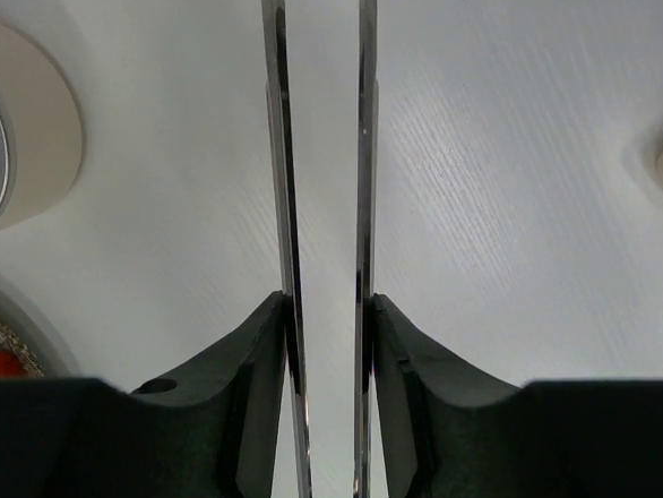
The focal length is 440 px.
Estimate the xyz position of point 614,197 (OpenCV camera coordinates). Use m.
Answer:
(0.163, -0.030, 0.248)

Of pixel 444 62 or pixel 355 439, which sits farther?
pixel 355 439

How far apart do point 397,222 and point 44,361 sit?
26.4cm

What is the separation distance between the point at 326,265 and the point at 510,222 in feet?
0.371

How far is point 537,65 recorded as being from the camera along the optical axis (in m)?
0.229

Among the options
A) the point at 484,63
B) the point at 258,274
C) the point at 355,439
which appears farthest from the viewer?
the point at 355,439

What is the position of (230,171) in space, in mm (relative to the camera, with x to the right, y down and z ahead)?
(-59, -45, 259)

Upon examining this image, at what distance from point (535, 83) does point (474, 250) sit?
98mm

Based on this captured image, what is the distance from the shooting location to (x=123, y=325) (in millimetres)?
298

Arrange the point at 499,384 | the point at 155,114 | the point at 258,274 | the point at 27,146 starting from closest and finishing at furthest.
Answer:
1. the point at 499,384
2. the point at 27,146
3. the point at 155,114
4. the point at 258,274

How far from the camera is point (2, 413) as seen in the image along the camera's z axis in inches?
1.30

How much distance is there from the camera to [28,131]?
0.206m

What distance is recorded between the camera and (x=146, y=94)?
24.7 centimetres

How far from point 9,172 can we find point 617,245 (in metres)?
0.323

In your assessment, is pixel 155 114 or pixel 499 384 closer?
pixel 499 384

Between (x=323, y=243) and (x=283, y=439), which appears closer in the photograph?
(x=323, y=243)

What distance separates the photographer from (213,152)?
0.839ft

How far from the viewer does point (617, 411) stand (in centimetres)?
3.3

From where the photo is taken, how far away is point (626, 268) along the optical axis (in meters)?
0.262

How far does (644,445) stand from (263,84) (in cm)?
24.2

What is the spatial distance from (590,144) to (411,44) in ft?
0.371

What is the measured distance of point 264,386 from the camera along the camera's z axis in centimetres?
9.9

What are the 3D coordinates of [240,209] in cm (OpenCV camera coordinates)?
(-5.5, -2.3, 26.6)
